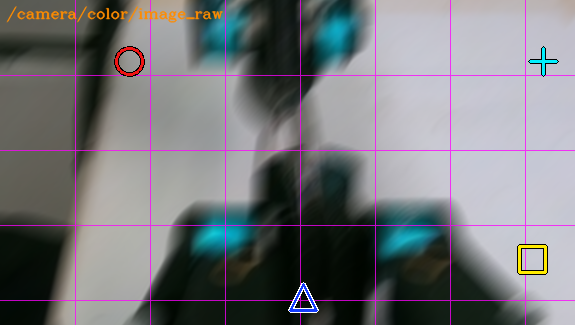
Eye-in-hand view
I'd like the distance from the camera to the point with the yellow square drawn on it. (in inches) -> ~12.4 inches
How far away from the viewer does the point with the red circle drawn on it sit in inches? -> ~17.1 inches
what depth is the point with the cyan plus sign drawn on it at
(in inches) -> ~18.8 inches
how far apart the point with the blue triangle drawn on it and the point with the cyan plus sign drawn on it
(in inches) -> ~19.1 inches
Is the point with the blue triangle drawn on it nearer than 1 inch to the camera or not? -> No
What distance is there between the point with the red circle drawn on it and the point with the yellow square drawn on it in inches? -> ~15.0 inches
